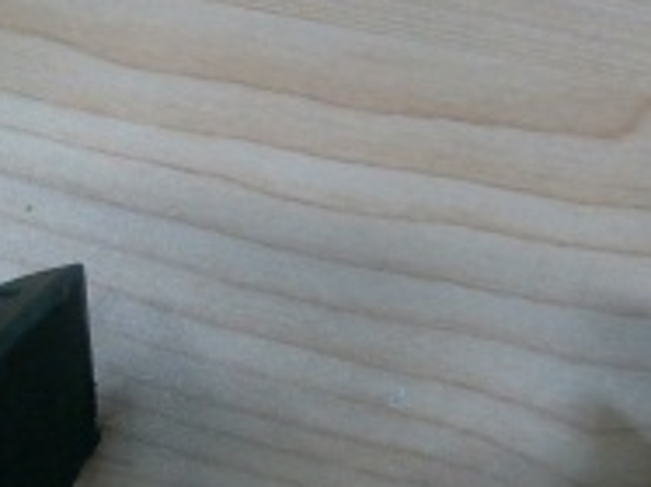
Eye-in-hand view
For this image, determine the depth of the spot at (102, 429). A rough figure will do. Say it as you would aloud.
Ten centimetres
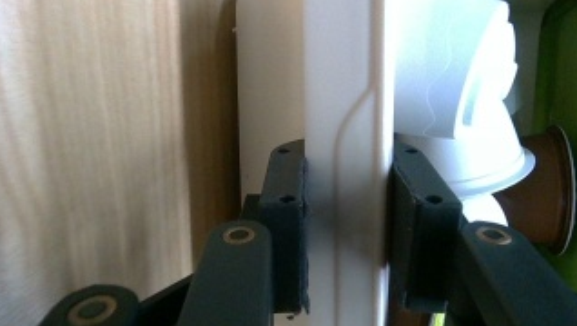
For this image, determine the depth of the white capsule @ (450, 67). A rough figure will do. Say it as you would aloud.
Nine centimetres
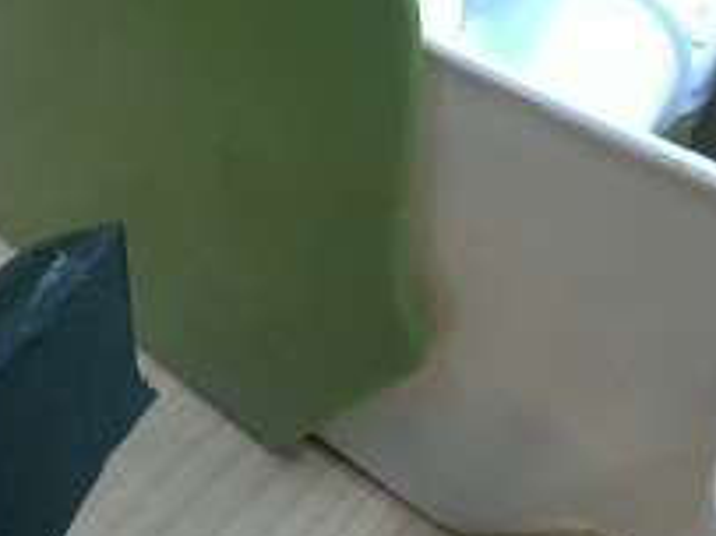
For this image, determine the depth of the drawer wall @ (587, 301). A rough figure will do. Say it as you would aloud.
Eight centimetres
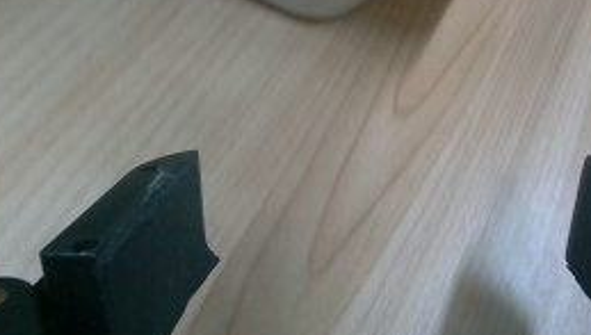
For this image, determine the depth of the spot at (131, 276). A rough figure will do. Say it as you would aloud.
Seven centimetres
